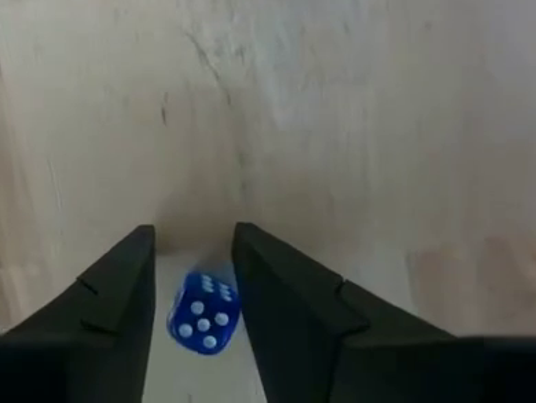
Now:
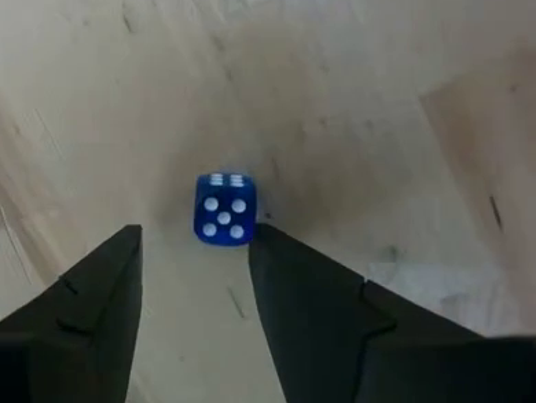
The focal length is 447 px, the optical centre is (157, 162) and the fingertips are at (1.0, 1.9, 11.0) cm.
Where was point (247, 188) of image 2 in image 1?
[234, 303]
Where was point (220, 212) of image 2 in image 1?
[202, 318]
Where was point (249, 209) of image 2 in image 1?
[230, 323]
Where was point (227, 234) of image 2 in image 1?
[200, 342]
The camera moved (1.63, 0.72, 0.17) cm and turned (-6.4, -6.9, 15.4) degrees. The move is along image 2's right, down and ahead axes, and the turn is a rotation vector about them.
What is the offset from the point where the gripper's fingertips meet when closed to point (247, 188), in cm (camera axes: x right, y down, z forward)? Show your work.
Same point in image 1: (234, 303)
Lens distortion: small
Without the rotation = (234, 303) rotated by (6.4, 6.9, -15.4) degrees = (316, 221)
Shift in x = 316 - 247 = 69 px
Pixels from centre = 316 - 157 = 159 px
Depth = (focal length * move right - pixels from centre * move ahead) / shift = (447 * 1.63 - 159 * 0.17) / 69 = (728.61 - 27.03) / 69 = 701.58 / 69 = 10.2 cm
Right of the camera = (x - centre x) * depth / focal length = (247 - 157) * 10.2 / 447 = 2.1 cm
Down from the camera = (y - centre y) * depth / focal length = (188 - 162) * 10.2 / 447 = 0.6 cm
Offset = (right, down, depth) - fingertips = (2.1, 0.6, 10.2) - (1.0, 1.9, 11.0) = (1.1, -1.3, -0.8) cm
Would closing now pinch that exact spot? maybe
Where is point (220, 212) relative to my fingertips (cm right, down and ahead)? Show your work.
Same point in image 1: (202, 318)
Lens distortion: small
Without the rotation = (202, 318) rotated by (6.4, 6.9, -15.4) degrees = (288, 243)
Shift in x = 288 - 220 = 68 px
Pixels from centre = 288 - 157 = 131 px
Depth = (focal length * move right - pixels from centre * move ahead) / shift = (447 * 1.63 - 131 * 0.17) / 68 = (728.61 - 22.27) / 68 = 706.34 / 68 = 10.4 cm
Right of the camera = (x - centre x) * depth / focal length = (220 - 157) * 10.4 / 447 = 1.5 cm
Down from the camera = (y - centre y) * depth / focal length = (212 - 162) * 10.4 / 447 = 1.2 cm
Offset = (right, down, depth) - fingertips = (1.5, 1.2, 10.4) - (1.0, 1.9, 11.0) = (0.5, -0.7, -0.6) cm
Would closing now pinch that exact spot? yes
